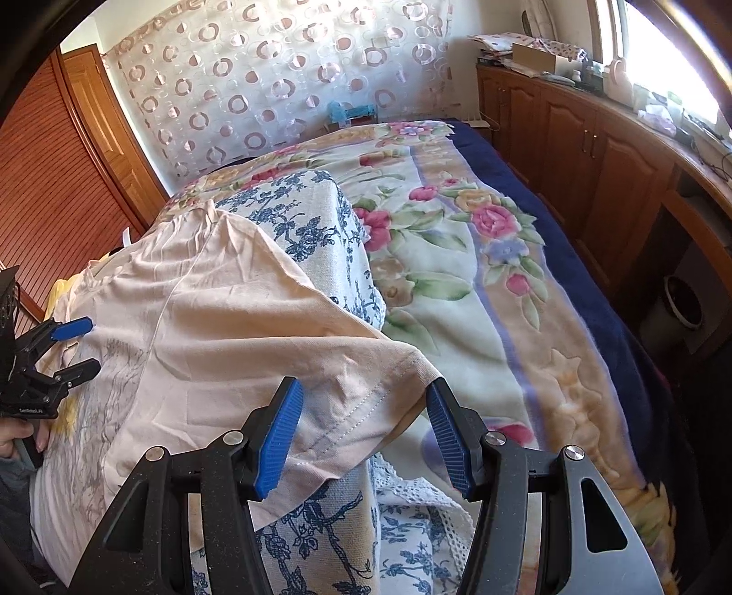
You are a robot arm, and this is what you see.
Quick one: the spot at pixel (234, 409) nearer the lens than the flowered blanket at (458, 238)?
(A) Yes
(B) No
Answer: A
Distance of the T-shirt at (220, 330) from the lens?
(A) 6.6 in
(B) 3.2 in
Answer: A
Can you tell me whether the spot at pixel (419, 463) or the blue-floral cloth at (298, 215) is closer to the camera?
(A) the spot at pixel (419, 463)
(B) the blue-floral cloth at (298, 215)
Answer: B
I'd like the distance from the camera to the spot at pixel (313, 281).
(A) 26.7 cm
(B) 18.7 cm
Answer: B
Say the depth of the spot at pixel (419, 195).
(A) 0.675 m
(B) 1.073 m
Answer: A
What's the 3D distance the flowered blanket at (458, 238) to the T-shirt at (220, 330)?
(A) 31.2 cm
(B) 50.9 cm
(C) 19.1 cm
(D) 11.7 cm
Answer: B
